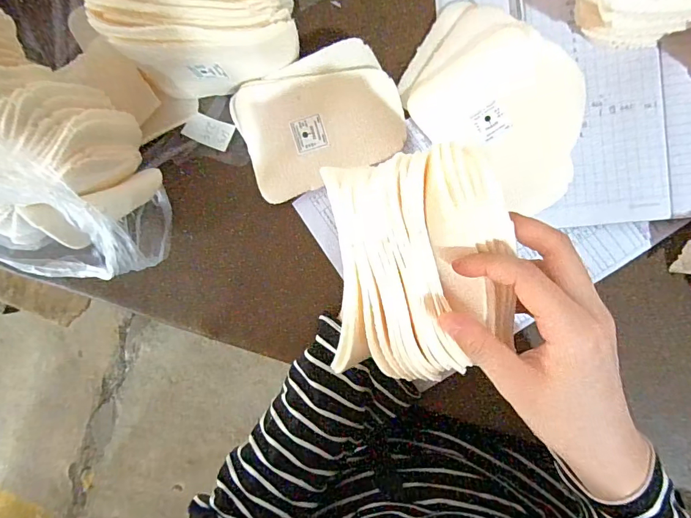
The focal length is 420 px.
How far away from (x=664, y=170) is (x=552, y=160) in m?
0.088

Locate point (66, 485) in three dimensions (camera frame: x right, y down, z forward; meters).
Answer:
(-0.780, 0.634, 1.173)

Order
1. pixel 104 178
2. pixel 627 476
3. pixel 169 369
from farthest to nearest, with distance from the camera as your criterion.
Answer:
pixel 169 369, pixel 104 178, pixel 627 476

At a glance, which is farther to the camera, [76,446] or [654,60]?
[76,446]

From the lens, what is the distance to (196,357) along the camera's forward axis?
113.7 cm

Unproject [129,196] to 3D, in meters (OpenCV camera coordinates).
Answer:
(-0.184, -0.053, 0.357)

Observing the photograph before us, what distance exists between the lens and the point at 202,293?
404 mm

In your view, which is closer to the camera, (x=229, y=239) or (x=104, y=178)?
(x=104, y=178)

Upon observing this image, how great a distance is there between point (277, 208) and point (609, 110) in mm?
297

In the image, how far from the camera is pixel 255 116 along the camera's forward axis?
369 mm

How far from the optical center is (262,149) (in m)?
0.376

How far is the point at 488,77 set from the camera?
33.8 centimetres

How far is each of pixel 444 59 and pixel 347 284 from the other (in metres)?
0.222

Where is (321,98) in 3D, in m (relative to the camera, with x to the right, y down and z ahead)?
(-0.021, -0.138, 0.361)

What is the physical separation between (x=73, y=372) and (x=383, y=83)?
1.234m

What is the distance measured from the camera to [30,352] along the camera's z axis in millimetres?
1207

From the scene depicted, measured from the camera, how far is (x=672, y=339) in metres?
0.353

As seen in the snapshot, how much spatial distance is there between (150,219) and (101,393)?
1.013 m

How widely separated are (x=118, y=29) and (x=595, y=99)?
14.84 inches

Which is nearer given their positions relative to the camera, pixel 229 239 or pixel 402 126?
pixel 402 126

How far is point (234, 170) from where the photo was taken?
0.394 meters

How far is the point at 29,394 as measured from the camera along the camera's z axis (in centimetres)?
121.2

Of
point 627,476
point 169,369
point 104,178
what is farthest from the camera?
point 169,369
